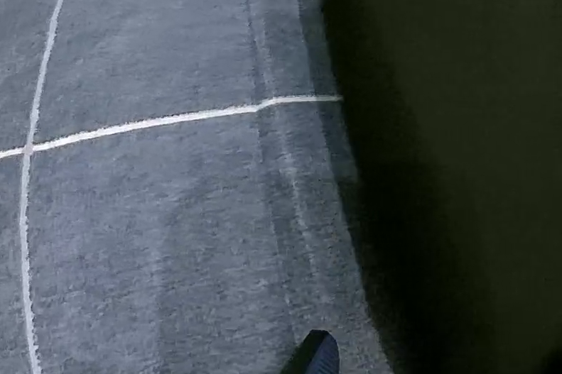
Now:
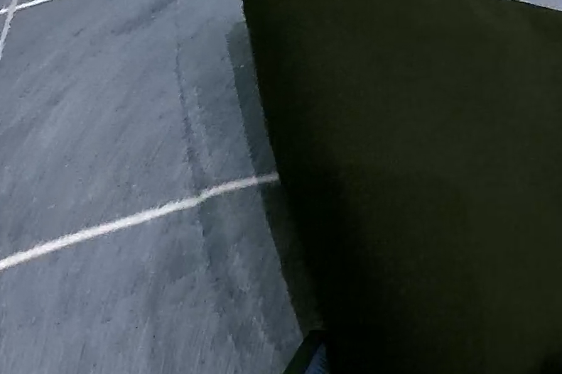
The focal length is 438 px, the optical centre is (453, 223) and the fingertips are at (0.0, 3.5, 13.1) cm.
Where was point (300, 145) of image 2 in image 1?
[358, 76]
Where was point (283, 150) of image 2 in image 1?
[342, 77]
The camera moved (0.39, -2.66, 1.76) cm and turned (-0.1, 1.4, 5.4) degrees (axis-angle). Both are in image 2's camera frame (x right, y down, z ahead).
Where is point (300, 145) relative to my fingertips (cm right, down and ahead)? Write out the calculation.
Match in image 1: (358, 76)
Lens distortion: too large to triangulate
Depth ≈ 11.8 cm
Right of the camera ≈ -4.3 cm
Down from the camera ≈ -2.2 cm
Offset = (right, down, depth) − fingertips = (-4.3, -2.2, 11.8) − (0.0, 3.5, 13.1) = (-4.3, -5.7, -1.3) cm
Between the fingers? no
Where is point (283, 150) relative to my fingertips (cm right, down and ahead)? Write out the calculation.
Match in image 1: (342, 77)
Lens distortion: too large to triangulate
Depth ≈ 12.3 cm
Right of the camera ≈ -5.1 cm
Down from the camera ≈ -2.2 cm
Offset = (right, down, depth) − fingertips = (-5.1, -2.2, 12.3) − (0.0, 3.5, 13.1) = (-5.1, -5.7, -0.8) cm
Between the fingers? no
